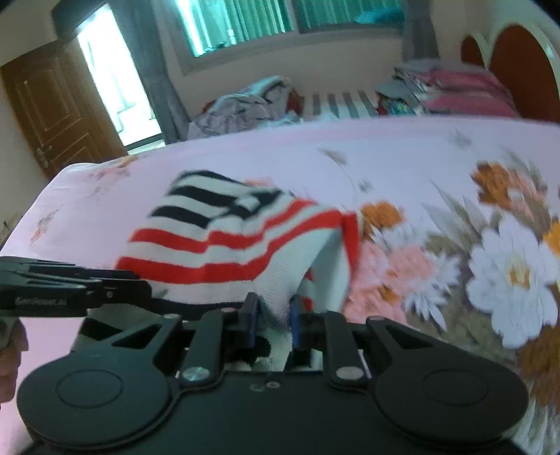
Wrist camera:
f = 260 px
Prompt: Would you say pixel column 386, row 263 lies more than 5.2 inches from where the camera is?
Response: Yes

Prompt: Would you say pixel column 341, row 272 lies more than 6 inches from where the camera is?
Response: Yes

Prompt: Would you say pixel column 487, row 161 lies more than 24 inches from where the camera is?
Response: No

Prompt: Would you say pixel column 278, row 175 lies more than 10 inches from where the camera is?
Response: Yes

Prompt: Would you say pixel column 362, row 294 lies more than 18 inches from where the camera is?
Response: No

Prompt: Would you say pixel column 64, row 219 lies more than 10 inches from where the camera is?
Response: Yes

